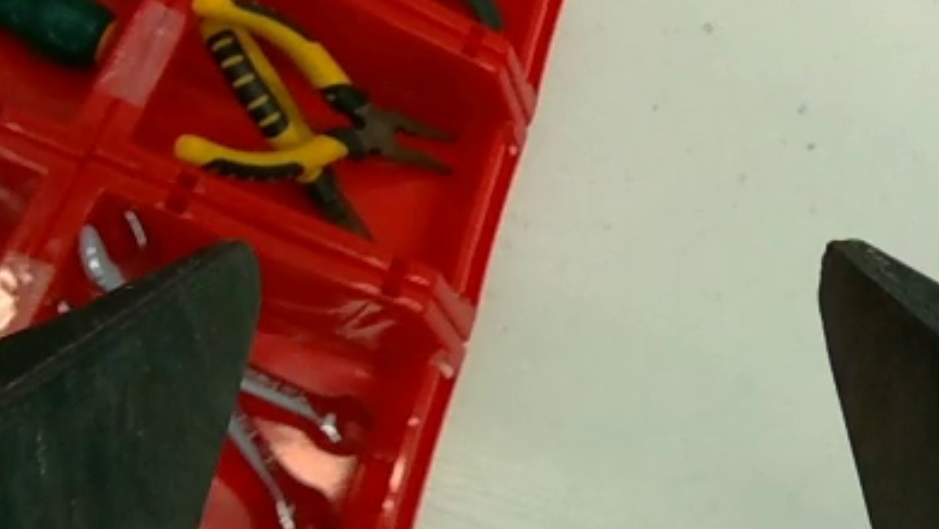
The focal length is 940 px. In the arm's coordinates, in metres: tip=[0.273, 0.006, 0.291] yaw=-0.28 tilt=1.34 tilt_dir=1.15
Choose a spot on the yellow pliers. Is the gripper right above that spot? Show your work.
Yellow pliers: pixel (267, 107)
Spot straight below the gripper: (198, 450)
Gap right in the picture: about -0.001 m
Gap up in the picture: about 0.136 m
Picture right, in the arm's axes = (cos(yaw), sin(yaw)) = (cos(-0.28), sin(-0.28)) = (0.961, -0.276)
Picture up, in the arm's axes = (-sin(yaw), cos(yaw)) = (0.276, 0.961)
Move = gap right * picture right + gap up * picture up = -0.001 * (0.961, -0.276) + 0.136 * (0.276, 0.961) = (0.037, 0.131) m
New position = tip + move = (0.273, 0.006) + (0.037, 0.131) = (0.310, 0.137) m
Length of the move = sqrt(0.037^2 + 0.131^2) = 0.136 m
Lined up (within 0.02 m)? 0.136 >= 0.02, so no
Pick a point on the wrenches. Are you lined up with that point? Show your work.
Wrenches: pixel (258, 450)
Spot straight below the gripper: (198, 450)
Gap right in the picture: about 0.022 m
Gap up in the picture: about 0.000 m
Picture right, in the arm's axes = (cos(yaw), sin(yaw)) = (cos(-0.28), sin(-0.28)) = (0.961, -0.276)
Picture up, in the arm's axes = (-sin(yaw), cos(yaw)) = (0.276, 0.961)
Move = gap right * picture right + gap up * picture up = 0.022 * (0.961, -0.276) + 0.000 * (0.276, 0.961) = (0.021, -0.006) m
New position = tip + move = (0.273, 0.006) + (0.021, -0.006) = (0.294, 0.000) m
Length of the move = sqrt(0.021^2 + (-0.006)^2) = 0.022 m
Lined up (within 0.02 m)? 0.022 >= 0.02, so no
